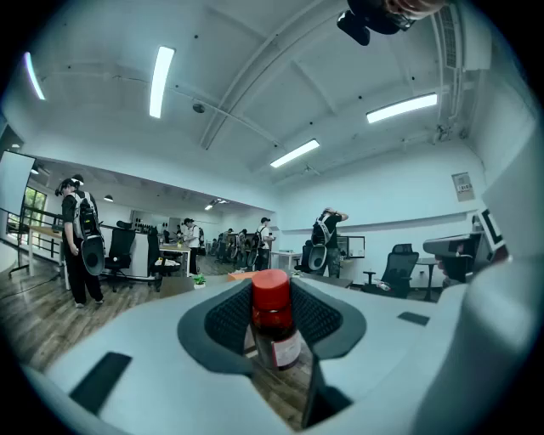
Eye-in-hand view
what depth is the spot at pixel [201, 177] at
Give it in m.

Looks like 2.92 m.

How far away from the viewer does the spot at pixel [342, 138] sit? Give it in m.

2.44 m, roughly.

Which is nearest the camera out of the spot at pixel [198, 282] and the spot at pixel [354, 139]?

The closer one is the spot at pixel [198, 282].

